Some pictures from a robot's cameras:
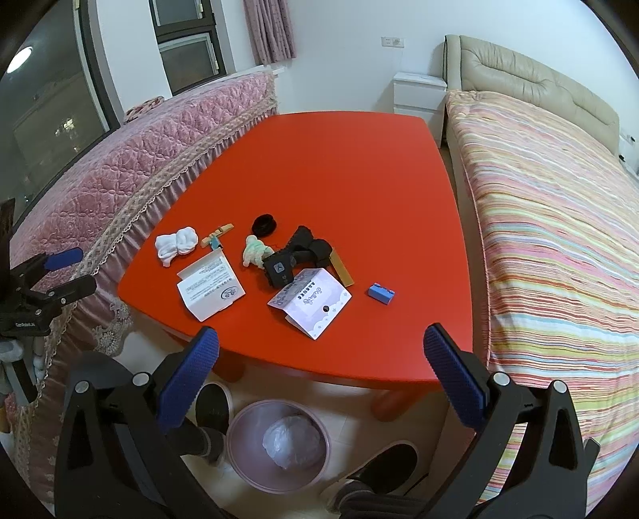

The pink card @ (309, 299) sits 248 millimetres from the camera.
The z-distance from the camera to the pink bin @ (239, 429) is 414 millimetres.
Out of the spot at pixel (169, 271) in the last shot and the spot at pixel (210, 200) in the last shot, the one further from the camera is the spot at pixel (210, 200) in the last shot.
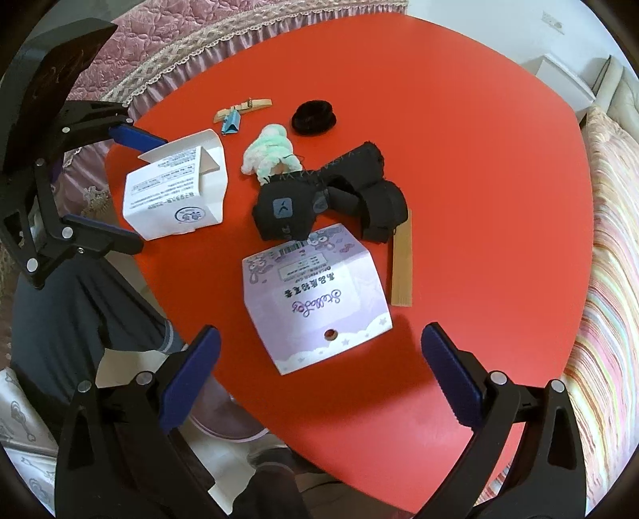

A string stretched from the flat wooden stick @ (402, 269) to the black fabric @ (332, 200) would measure 55 millimetres.
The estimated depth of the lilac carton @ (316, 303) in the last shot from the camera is 114 millimetres.
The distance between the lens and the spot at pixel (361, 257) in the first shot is 302 millimetres.
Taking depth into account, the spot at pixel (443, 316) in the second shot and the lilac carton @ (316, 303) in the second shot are 75 millimetres apart.
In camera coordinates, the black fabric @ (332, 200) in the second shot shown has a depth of 126 millimetres.
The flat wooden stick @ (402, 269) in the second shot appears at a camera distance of 133 millimetres.
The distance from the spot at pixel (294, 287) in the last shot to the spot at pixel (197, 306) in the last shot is 71 millimetres.
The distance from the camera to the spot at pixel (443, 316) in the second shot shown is 126 millimetres.
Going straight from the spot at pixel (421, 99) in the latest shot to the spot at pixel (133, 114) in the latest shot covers 426 millimetres.
